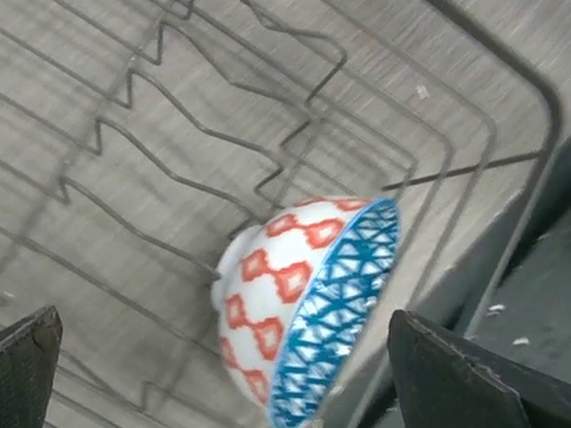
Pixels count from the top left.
Prompt: Along the viewing direction, how far away is point (409, 100)? Answer in centimetres. Format: JSON
Response: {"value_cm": 36.9}

Prompt: Checking: how far is point (468, 381) from my camera right now? Answer in centimetres. Format: JSON
Response: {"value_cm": 10.2}

Prompt: Give the depth of point (413, 149) relative to the camera. Answer in centimetres. Format: JSON
Response: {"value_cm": 36.5}

Prompt: which is nearer, point (357, 49) or point (64, 39)
Format: JSON
Response: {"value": "point (64, 39)"}

